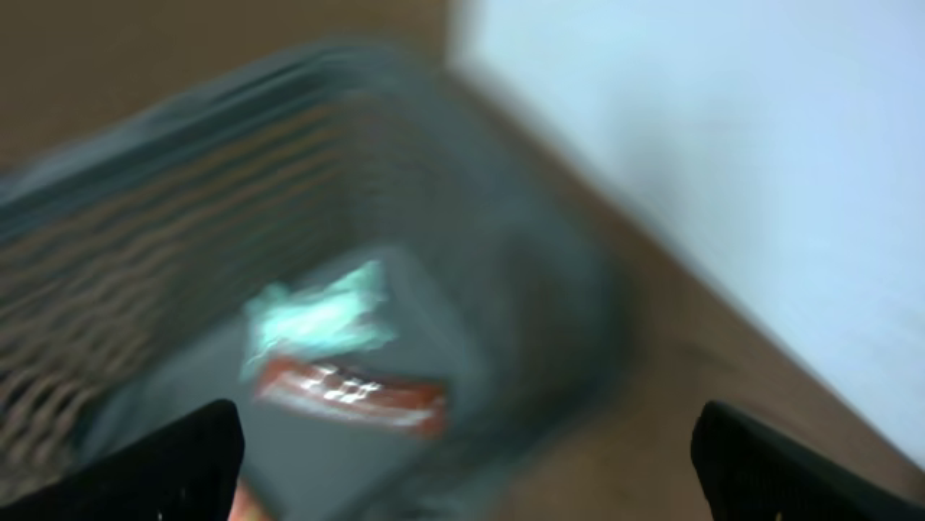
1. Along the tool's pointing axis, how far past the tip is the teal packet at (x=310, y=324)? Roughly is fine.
32 centimetres.
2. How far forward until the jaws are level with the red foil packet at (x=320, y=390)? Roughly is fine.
29 centimetres.
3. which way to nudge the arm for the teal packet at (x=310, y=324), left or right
Left.
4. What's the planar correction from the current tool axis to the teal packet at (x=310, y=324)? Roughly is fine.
Left: 16 centimetres; down: 19 centimetres.
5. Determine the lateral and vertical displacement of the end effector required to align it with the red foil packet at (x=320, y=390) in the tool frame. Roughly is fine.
Left: 14 centimetres; down: 24 centimetres.
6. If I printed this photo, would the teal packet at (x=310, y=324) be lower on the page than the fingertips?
No.
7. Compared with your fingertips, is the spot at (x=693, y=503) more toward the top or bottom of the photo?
Bottom.
